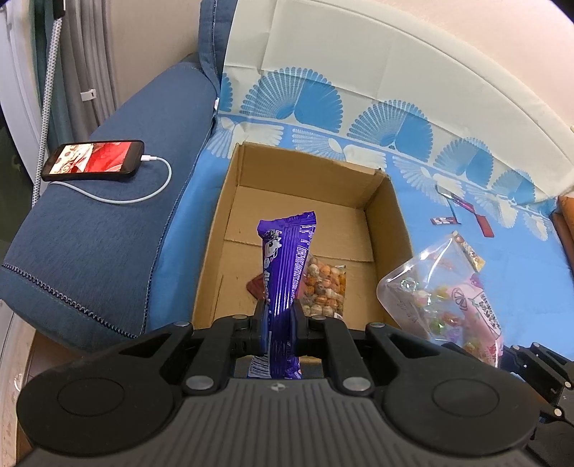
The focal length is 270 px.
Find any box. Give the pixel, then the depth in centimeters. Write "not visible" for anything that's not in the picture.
<305, 172>, 47.3 centimetres
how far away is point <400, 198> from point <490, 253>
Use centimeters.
31.5 centimetres.
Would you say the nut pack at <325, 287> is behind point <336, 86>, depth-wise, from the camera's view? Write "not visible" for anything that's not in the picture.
No.
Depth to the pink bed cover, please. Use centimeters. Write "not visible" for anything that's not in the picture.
not visible
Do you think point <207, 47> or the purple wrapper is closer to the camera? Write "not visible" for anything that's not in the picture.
The purple wrapper.
